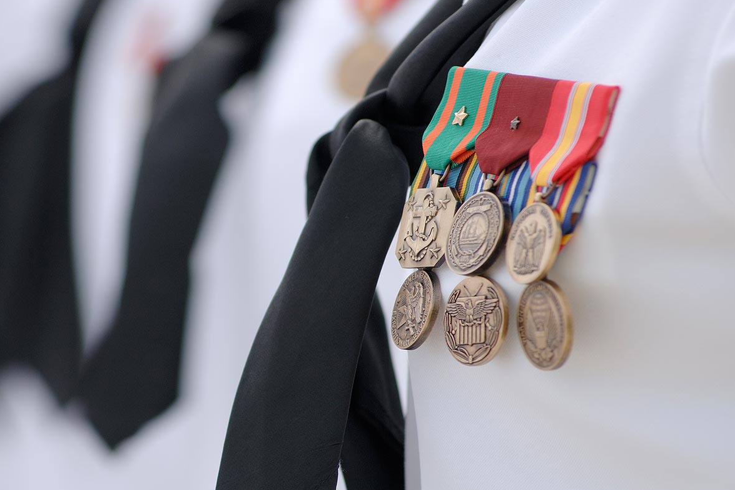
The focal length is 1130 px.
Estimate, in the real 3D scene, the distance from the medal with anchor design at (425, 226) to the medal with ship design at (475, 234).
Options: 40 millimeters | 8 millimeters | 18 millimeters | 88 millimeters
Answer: 18 millimeters
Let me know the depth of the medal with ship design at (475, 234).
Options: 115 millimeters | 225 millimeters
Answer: 225 millimeters
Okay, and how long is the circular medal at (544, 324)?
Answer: 16 millimeters
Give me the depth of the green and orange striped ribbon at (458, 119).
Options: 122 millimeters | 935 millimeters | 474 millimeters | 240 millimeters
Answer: 240 millimeters
